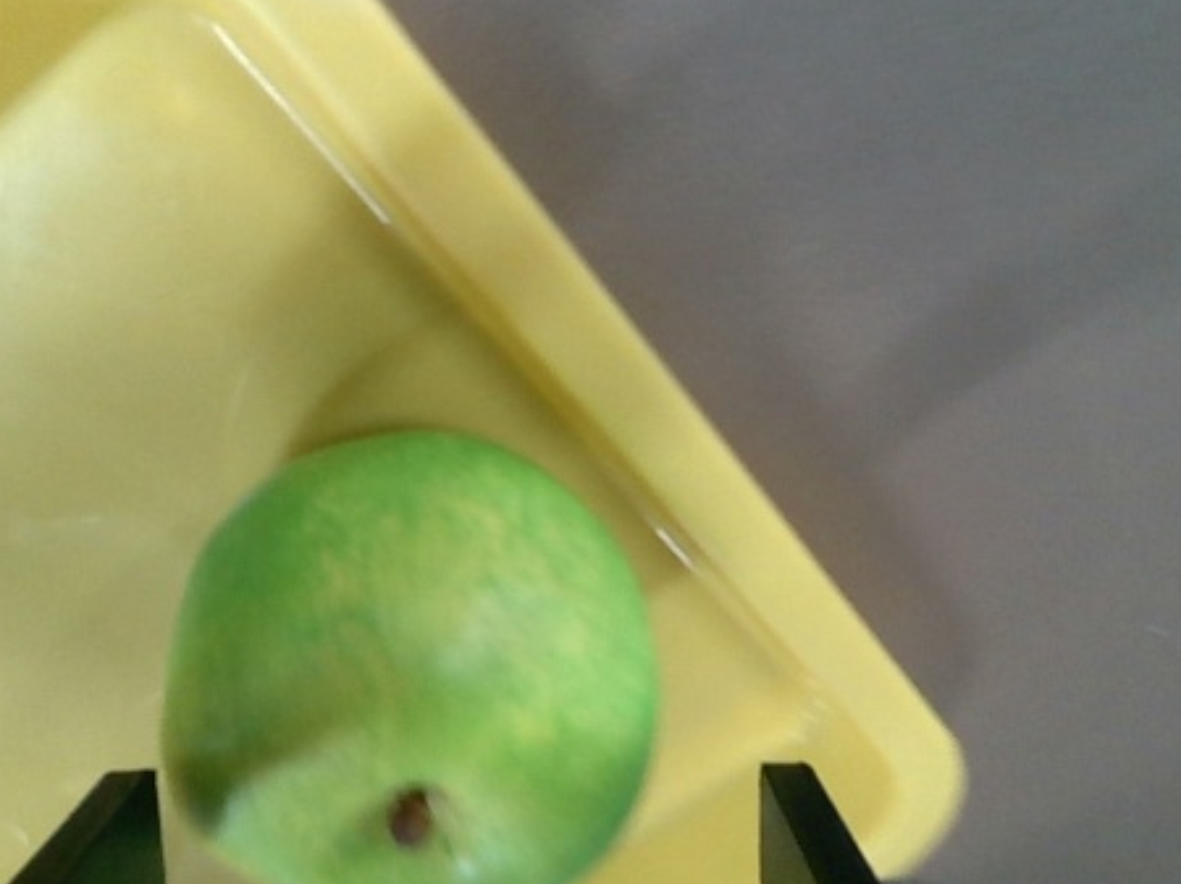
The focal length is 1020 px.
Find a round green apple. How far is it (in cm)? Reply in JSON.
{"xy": [410, 680], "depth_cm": 14.0}
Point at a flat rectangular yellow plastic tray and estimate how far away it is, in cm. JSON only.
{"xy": [1, 308], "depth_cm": 17.1}
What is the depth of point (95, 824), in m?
0.13
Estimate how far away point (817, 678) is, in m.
0.20
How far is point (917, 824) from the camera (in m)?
0.23
